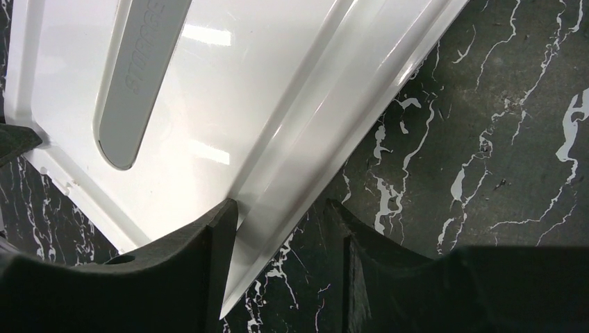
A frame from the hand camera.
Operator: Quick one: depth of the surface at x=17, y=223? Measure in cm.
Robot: approx. 57.7 cm
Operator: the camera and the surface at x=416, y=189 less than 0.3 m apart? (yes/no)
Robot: yes
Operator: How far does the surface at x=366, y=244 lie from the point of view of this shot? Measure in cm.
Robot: approx. 8.7 cm
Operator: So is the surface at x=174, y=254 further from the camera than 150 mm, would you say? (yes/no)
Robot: no
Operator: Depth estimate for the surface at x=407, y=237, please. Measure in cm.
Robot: approx. 27.0 cm
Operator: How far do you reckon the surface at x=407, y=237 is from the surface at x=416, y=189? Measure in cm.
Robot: approx. 4.6 cm
